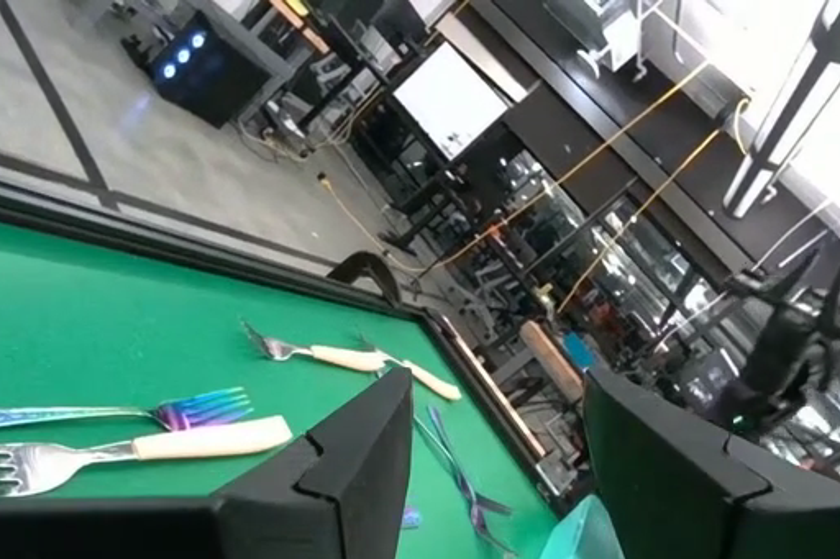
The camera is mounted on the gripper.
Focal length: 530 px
Question: Which of the two, the iridescent fork seen at (220, 407) or the cream-handled fork seen at (12, 469), is closer to the fingers of the gripper?
Answer: the cream-handled fork

Question: how far is the handle seen at (250, 436) in front of gripper along the direction its pointing
In centimetres, please. A rough figure will do.
Answer: 18 centimetres

Question: Compute the lateral displacement of the handle seen at (250, 436) from the center of the fingertips. In centimetres, please. A rough figure will do.
Answer: 13 centimetres left

